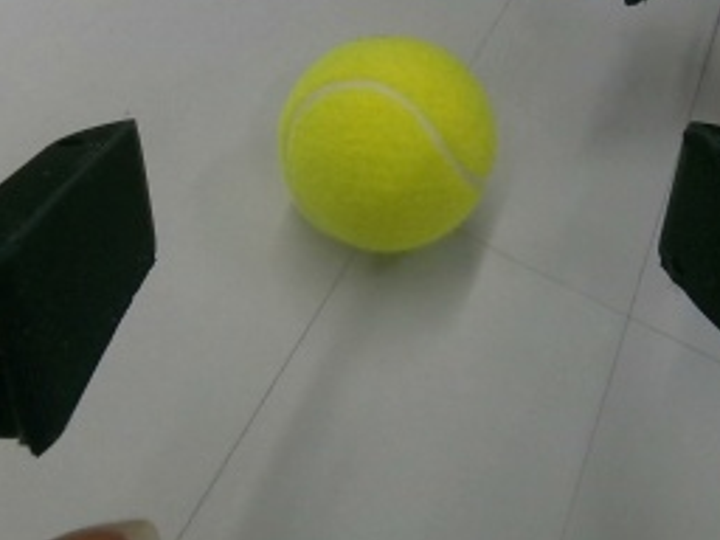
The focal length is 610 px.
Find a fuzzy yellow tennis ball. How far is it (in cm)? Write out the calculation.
Location: (386, 133)
Edge pixels: (279, 144), (493, 144)
Size in the image = 493 - 279 = 214 px
Actual size: about 6.3 cm
Depth = focal length * actual size / size in the image = 610 * 6.3 / 214 = 18.0 cm
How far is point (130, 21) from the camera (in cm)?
25.8
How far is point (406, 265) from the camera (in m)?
0.210
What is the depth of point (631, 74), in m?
0.273
